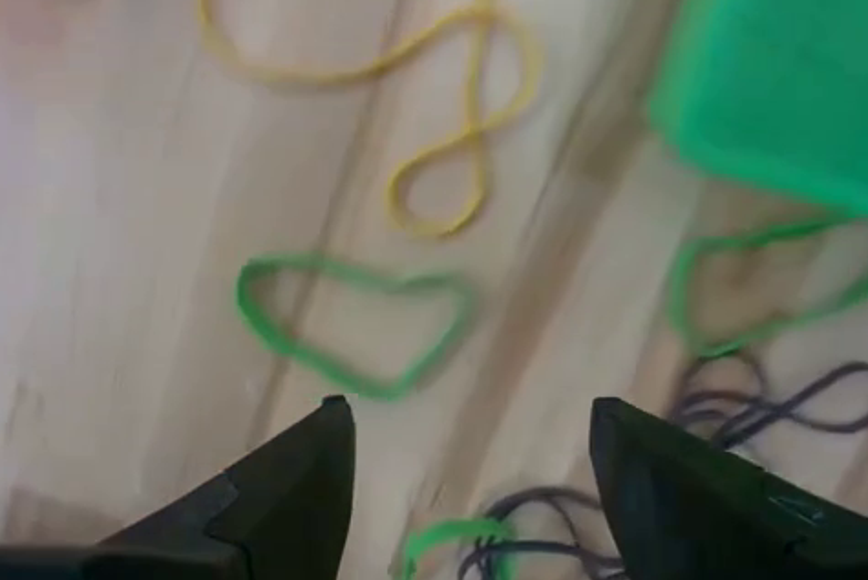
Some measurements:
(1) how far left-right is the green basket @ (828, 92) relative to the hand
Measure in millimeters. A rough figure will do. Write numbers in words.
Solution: one hundred five millimetres right
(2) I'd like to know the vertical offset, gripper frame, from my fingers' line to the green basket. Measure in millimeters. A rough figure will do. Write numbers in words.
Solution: fifty-nine millimetres up
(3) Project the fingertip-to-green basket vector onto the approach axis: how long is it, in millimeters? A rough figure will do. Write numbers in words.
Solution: eighty-one millimetres
